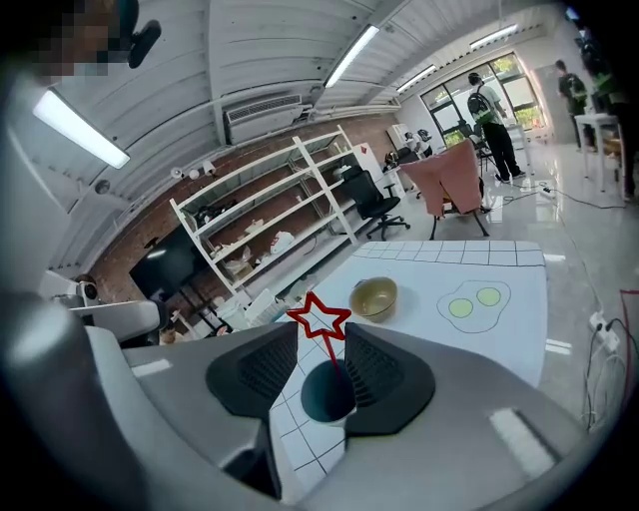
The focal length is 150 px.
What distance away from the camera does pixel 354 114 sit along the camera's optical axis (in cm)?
311.1

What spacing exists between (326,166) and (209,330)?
3.608m

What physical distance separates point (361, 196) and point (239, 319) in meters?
2.519

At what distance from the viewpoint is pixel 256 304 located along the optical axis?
1407 mm

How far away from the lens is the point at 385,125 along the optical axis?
148.17 inches

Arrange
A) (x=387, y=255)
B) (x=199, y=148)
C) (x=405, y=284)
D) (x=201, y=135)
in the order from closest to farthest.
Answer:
(x=405, y=284) → (x=387, y=255) → (x=201, y=135) → (x=199, y=148)

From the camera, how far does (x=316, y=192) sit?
282.4 centimetres

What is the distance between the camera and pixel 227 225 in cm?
225.4

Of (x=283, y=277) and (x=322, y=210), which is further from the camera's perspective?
(x=322, y=210)

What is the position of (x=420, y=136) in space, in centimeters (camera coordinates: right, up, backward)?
(288.3, 332.5, -319.8)

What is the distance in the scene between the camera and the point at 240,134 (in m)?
1.907

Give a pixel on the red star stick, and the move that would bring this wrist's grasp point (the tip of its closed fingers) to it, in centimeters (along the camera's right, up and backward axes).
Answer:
[319,317], offset (0.7, -14.9, -33.4)

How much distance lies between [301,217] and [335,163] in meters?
1.365

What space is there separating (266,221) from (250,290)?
4.079 ft

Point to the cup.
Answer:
(324, 394)

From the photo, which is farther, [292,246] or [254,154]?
[254,154]

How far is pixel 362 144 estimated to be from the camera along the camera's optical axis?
8.681 feet

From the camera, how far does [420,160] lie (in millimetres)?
978

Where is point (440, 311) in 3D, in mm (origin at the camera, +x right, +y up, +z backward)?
(255, -126, -256)
